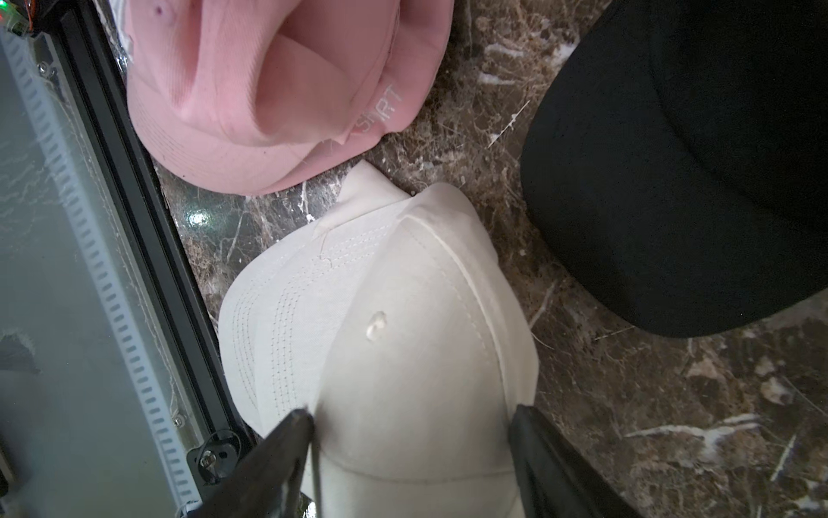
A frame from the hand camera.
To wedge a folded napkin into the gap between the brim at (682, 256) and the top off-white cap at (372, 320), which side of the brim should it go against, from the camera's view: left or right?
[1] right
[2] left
[2] left
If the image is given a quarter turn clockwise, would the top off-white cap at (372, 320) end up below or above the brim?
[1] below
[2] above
[2] above
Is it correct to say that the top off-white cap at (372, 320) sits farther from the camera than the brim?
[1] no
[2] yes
[1] no
